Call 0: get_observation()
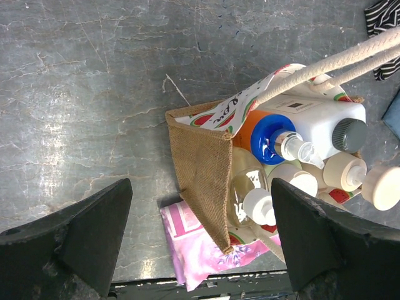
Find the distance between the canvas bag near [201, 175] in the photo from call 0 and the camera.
About 285 millimetres.
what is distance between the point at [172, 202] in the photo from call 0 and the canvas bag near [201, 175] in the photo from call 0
About 126 millimetres.
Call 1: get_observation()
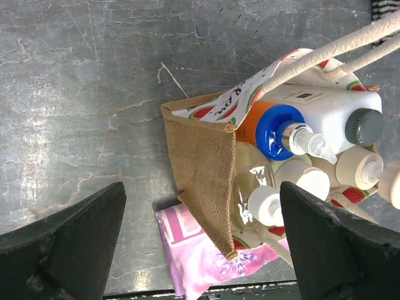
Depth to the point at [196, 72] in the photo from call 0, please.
About 349 millimetres.
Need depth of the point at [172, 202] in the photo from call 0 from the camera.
About 389 millimetres.
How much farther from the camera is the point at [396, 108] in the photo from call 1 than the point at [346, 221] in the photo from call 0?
435 millimetres.
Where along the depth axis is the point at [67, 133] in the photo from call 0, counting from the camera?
About 309 millimetres.
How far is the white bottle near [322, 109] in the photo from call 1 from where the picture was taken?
About 259 millimetres.
